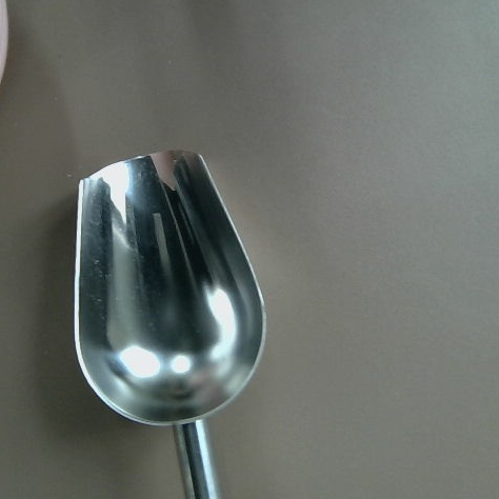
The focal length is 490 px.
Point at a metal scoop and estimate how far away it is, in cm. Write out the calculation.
Location: (170, 315)
Edge pixels: (76, 324), (263, 324)
Apparent span = 263 − 76 = 187 px
Real span ≈ 9.7 cm
Depth = focal length × real span / apparent span = 490 × 9.7 / 187 = 25.4 cm
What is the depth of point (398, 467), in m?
0.27
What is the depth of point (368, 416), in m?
0.28
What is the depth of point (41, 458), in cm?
29.2
